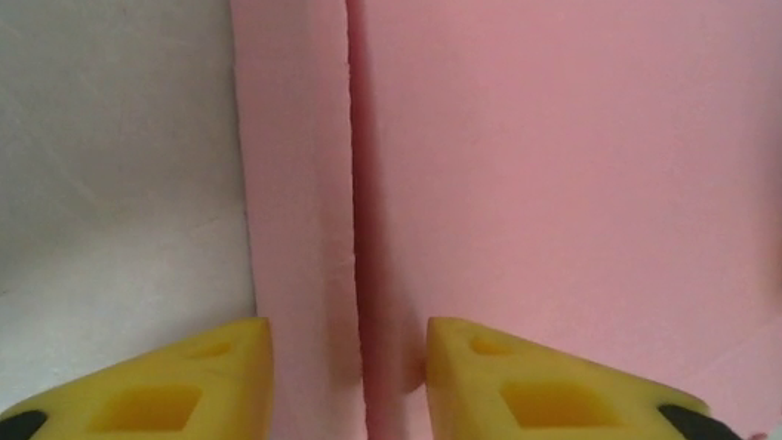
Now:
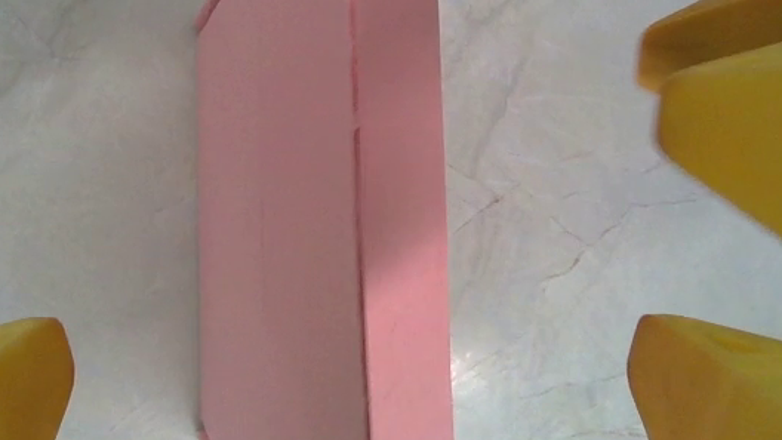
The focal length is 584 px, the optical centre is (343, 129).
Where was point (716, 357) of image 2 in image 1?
on the gripper
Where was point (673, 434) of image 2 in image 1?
on the gripper
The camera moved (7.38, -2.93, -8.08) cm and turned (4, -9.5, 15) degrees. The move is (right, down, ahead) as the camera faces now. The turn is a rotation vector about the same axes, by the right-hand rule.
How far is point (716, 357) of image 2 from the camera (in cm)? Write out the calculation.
Match in image 1: it moves with the camera, so can't triangulate
Estimated depth ≈ 7.3 cm
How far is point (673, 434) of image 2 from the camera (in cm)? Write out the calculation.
Match in image 1: it moves with the camera, so can't triangulate
Estimated depth ≈ 8.3 cm
